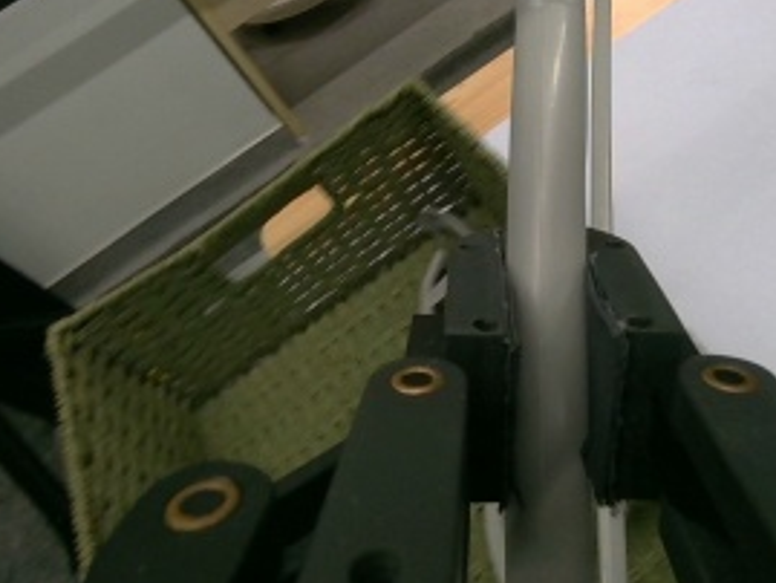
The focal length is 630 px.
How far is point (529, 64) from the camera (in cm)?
12.4
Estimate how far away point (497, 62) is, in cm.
57.5
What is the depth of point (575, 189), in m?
0.11
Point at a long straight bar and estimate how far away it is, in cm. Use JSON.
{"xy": [552, 526], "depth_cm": 8.8}
